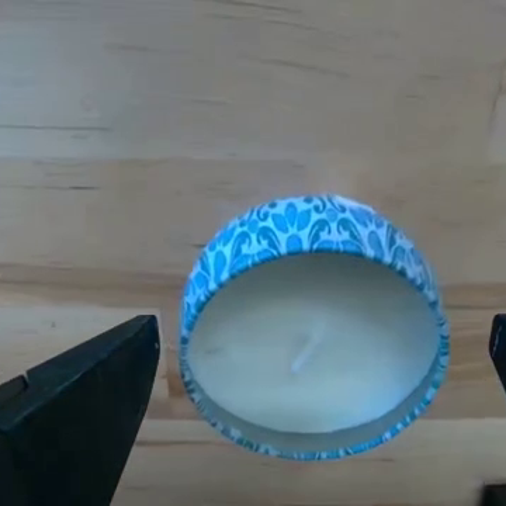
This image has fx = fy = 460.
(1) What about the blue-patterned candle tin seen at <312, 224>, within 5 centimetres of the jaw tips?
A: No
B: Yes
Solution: B
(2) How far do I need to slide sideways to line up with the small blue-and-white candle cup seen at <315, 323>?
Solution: 0.5 centimetres to the left
